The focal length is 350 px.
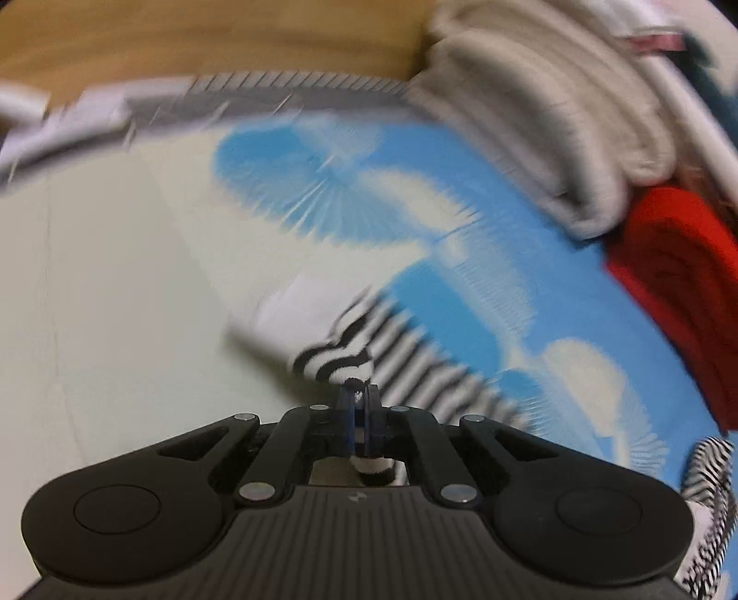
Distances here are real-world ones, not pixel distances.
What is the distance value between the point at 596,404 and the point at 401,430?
1.095 feet

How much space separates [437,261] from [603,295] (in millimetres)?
359

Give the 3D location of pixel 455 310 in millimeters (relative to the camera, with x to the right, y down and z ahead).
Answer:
(86, 3, 313)

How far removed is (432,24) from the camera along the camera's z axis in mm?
614

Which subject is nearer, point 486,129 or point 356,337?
point 356,337

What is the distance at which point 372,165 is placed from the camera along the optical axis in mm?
433

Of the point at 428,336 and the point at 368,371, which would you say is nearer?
the point at 368,371

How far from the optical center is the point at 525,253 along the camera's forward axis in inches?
17.44

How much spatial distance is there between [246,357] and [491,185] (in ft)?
1.690

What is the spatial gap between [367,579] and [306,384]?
17.8 centimetres

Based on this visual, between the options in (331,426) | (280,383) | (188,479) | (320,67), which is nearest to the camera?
(188,479)

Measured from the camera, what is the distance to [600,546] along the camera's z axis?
1.42 inches

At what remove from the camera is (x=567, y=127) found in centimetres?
48.3

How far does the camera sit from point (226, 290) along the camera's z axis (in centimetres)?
24.0

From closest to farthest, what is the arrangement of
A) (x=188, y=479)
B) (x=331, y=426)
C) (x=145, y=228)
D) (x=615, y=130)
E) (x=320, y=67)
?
(x=188, y=479)
(x=331, y=426)
(x=145, y=228)
(x=615, y=130)
(x=320, y=67)

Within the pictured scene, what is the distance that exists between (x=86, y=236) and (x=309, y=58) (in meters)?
0.567

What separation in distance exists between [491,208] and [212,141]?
0.406 meters

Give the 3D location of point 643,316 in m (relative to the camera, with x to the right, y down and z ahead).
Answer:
(0.553, 0.018, 0.509)

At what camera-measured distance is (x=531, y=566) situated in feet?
0.122

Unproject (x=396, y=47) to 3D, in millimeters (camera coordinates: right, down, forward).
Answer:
(77, -621, 641)

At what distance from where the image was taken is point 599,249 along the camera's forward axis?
23.37 inches

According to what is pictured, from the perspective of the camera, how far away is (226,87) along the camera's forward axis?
0.451 meters

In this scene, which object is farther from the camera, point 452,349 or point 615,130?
point 615,130
